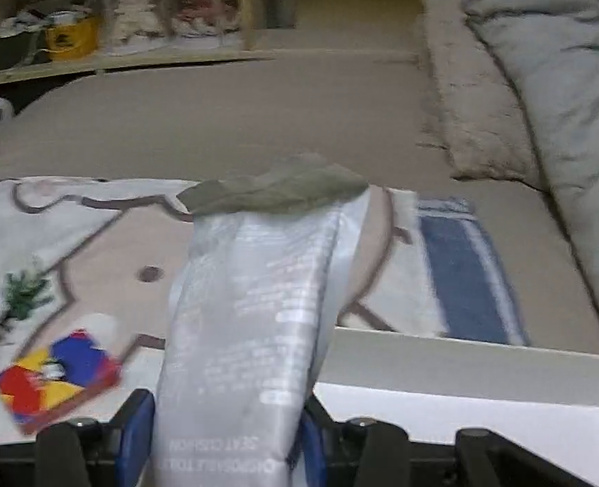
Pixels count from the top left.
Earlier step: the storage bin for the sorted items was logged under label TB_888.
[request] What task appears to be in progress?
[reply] Picking up or moving an item.
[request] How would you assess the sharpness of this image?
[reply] The image is rather soft and blurred, so fine details and printed text are difficult to make out.
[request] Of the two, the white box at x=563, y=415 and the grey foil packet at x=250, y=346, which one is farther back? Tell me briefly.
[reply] the white box
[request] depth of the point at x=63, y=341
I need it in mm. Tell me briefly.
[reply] It's roughly 383mm from the lens.
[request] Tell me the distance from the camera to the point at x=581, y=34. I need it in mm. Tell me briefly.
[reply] Depth: 573mm.
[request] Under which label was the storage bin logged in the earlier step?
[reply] Label TB_888.
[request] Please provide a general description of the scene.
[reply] A gripper with dark jaws holds a pale grey packet with printed text above a cloth bearing a cartoon-style print. A small red, yellow and blue item and a green leafy item lie on the left, and a white surface with a raised rim is at the lower right. Cushions and a shelf holding assorted objects are visible in the background.
